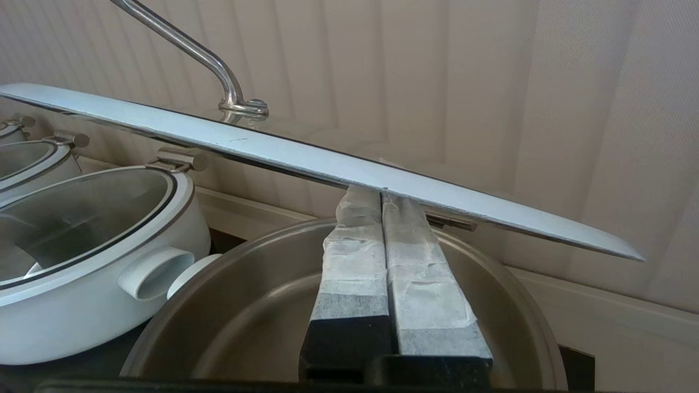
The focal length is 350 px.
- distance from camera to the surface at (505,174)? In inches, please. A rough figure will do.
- 15 inches
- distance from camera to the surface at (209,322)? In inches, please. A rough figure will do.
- 14 inches
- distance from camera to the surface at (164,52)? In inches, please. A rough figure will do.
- 23 inches
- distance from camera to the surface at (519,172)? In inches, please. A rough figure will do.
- 15 inches
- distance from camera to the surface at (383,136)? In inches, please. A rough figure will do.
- 18 inches
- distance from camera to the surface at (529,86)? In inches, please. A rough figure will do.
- 13 inches
